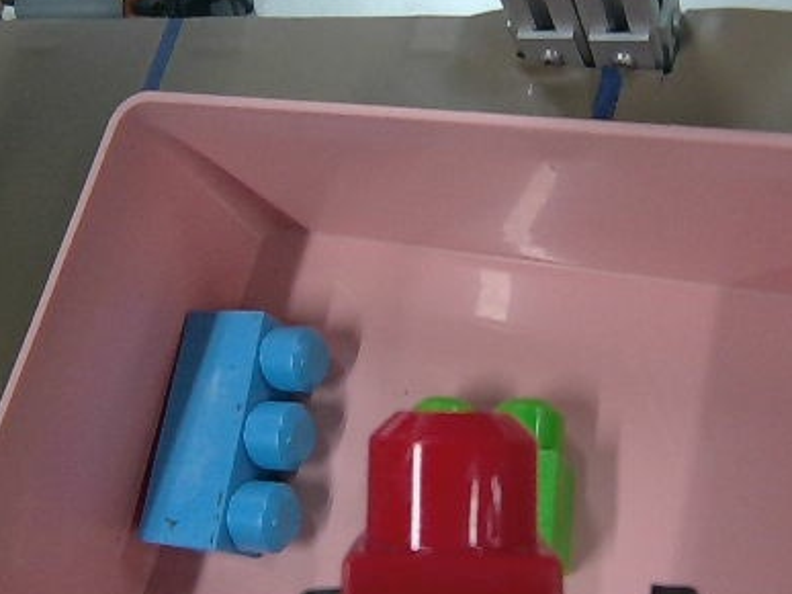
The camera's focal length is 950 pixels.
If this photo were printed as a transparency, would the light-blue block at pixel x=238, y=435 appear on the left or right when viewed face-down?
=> Right.
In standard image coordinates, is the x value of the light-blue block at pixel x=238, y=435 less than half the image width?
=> Yes.
